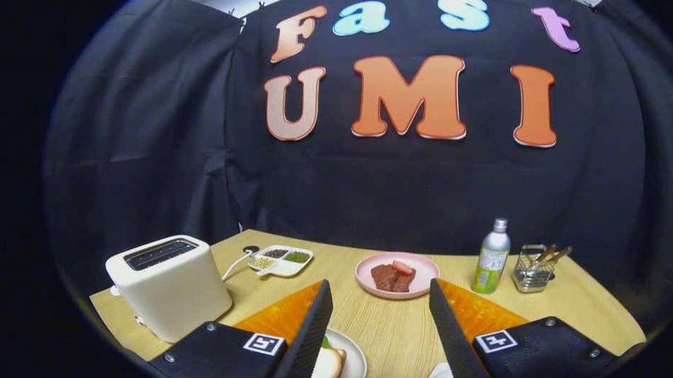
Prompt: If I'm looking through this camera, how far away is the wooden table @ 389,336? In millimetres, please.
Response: It's roughly 311 millimetres from the lens.

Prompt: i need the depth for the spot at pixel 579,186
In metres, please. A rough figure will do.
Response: I'd say 0.45 metres.

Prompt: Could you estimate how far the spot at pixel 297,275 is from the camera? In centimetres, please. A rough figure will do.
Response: 54 centimetres from the camera.

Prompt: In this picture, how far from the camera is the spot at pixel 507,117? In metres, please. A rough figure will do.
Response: 0.54 metres, roughly.

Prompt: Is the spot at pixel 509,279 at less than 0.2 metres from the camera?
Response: No.

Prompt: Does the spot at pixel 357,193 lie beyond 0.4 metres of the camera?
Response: Yes.

